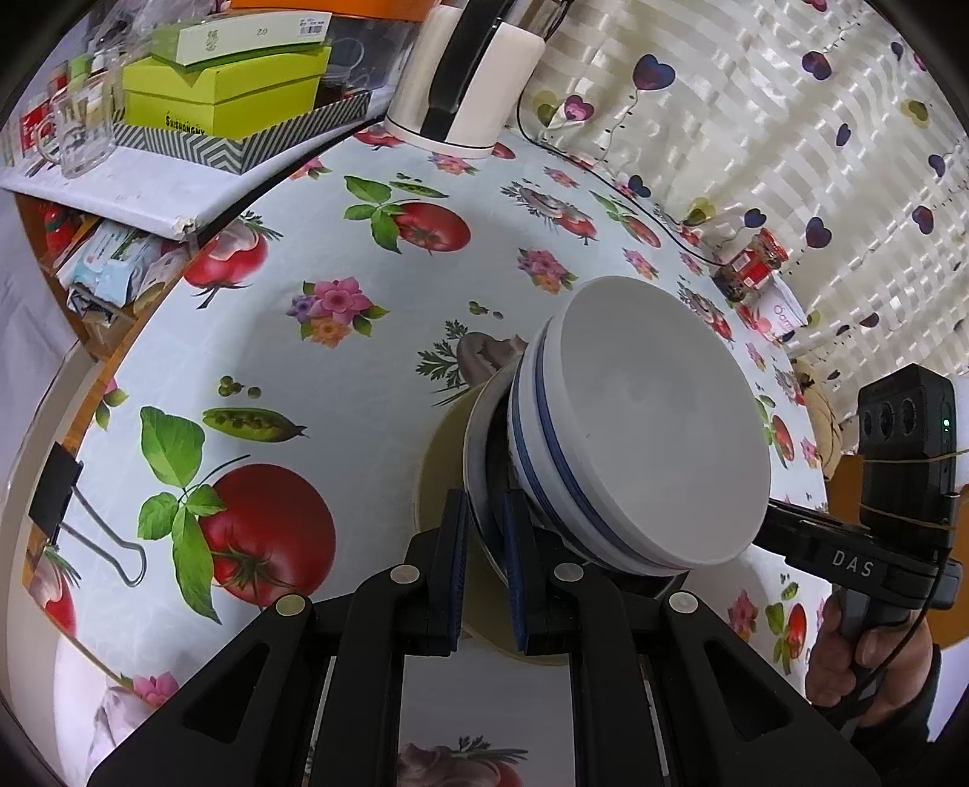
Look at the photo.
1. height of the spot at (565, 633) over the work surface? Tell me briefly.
It's 11.1 cm up.
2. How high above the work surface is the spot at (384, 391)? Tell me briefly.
It's 0.0 cm up.
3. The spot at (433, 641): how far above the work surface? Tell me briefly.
Its height is 10.1 cm.
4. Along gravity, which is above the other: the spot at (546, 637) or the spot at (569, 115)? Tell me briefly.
It's the spot at (546, 637).
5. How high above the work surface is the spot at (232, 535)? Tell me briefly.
It's 0.0 cm up.
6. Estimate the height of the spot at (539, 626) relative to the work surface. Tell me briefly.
Its height is 10.9 cm.
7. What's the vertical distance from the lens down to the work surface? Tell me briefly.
The camera is at 17.7 cm.
